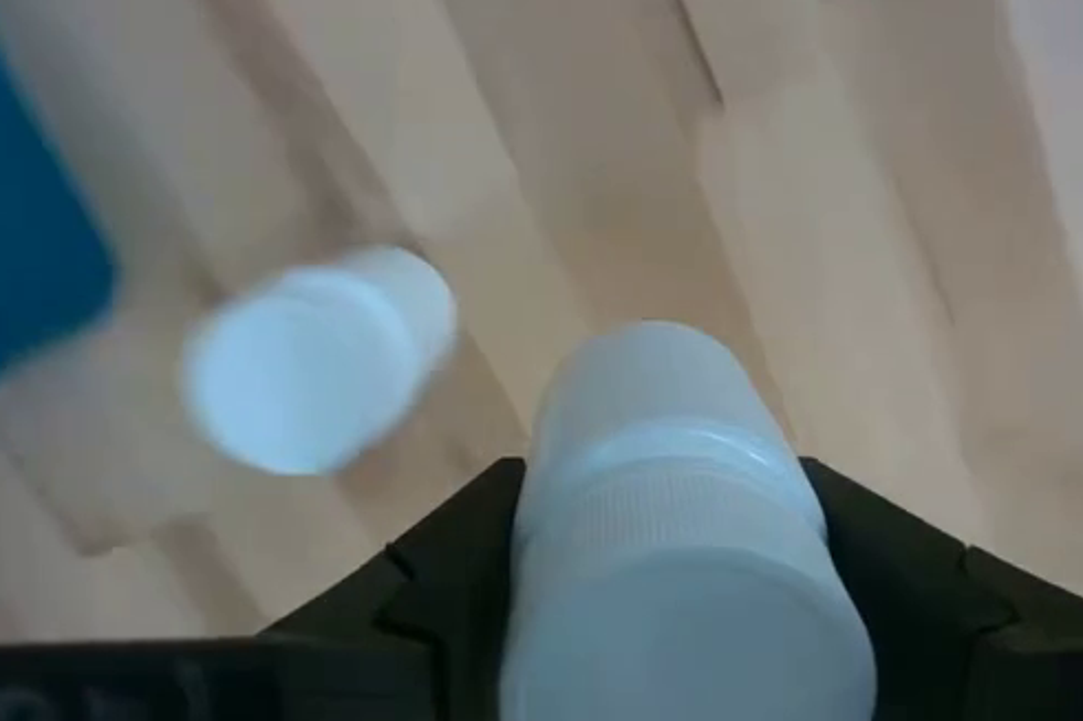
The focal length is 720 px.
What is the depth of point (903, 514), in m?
0.086
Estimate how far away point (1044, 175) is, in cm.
19.5
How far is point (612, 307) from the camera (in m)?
0.204
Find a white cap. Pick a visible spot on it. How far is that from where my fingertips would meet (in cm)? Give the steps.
Where the fingertips would meet: pixel (671, 496), depth: about 10.9 cm
White cap: pixel (314, 358), depth: about 13.4 cm
Forward = object depth - fingertip depth = 13.4 - 10.9 = 2.5 cm
Right of the fingertips: about -6.4 cm
Down from the fingertips: about -2.1 cm
Distance = sqrt(forward^2 + right^2 + down^2) = sqrt(2.5^2 + (-6.4)^2 + (-2.1)^2) = 7.2 cm
